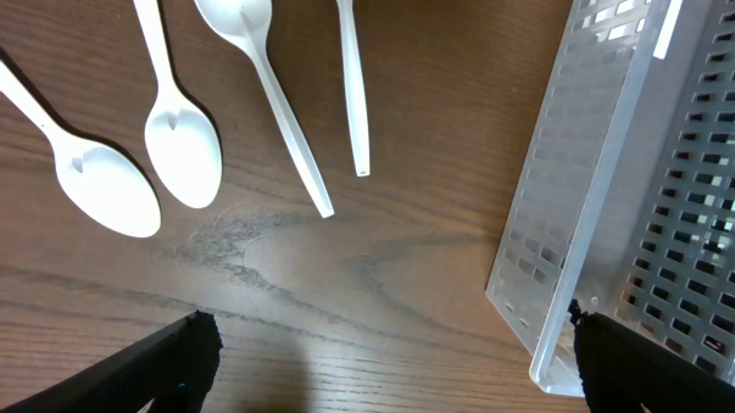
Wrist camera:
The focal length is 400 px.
(1) How far are you from the white container at (642, 229)? Measure from the fingertips.
A. 109.6cm B. 26.8cm C. 42.8cm D. 68.5cm
Solution: B
